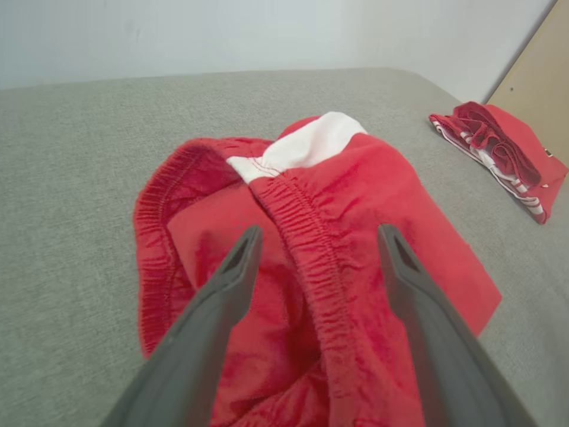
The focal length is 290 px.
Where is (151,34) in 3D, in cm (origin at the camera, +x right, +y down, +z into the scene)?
(-18.9, -25.8, 43.6)

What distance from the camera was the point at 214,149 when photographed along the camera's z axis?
0.145 m

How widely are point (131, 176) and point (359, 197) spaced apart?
0.526 ft

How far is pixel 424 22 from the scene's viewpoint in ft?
2.176

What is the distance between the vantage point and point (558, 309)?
225 millimetres

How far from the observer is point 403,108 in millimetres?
400

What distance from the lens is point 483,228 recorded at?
0.260 metres

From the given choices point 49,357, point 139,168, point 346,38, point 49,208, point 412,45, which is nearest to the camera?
point 49,357

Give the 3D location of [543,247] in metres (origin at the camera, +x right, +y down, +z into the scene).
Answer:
(0.277, 0.035, 0.269)

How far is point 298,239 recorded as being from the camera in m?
0.118

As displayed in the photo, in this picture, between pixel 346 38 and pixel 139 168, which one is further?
pixel 346 38

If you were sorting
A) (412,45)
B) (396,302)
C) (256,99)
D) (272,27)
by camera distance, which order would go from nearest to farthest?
(396,302) → (256,99) → (272,27) → (412,45)

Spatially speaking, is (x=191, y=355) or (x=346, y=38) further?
(x=346, y=38)

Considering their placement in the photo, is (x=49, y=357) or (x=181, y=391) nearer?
(x=181, y=391)

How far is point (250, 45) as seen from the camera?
517mm

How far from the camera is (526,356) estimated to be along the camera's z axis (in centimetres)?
18.9

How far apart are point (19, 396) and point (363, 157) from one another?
0.183m

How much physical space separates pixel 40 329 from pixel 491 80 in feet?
4.433

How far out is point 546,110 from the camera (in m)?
0.914

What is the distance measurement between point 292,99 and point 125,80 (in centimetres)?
17.2

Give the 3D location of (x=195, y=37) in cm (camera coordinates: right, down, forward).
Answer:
(-13.5, -27.4, 46.6)

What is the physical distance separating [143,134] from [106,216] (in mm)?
87

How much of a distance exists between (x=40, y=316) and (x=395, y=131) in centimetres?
35.0
